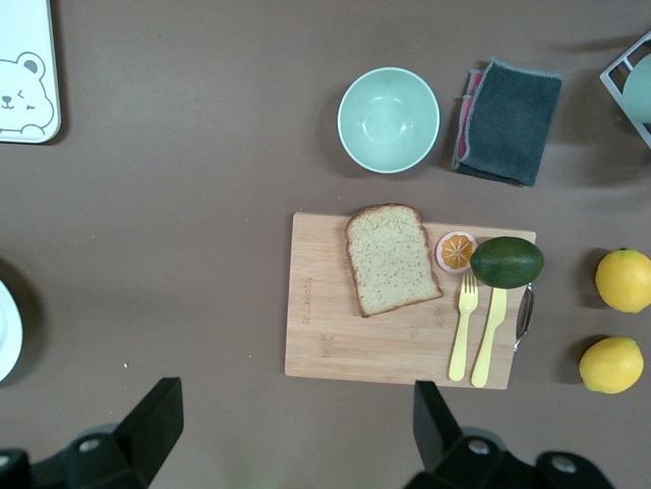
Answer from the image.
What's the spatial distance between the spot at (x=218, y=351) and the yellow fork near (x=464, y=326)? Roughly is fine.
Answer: About 36cm
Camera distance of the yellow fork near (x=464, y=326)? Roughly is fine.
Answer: About 55cm
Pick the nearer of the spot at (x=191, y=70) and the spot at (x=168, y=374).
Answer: The spot at (x=191, y=70)
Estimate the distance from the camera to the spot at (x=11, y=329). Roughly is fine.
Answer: About 54cm
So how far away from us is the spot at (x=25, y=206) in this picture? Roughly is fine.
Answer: About 54cm
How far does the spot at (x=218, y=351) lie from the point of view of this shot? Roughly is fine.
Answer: About 58cm
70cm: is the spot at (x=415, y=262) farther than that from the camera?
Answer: Nope
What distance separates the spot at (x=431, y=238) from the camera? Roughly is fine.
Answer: About 53cm
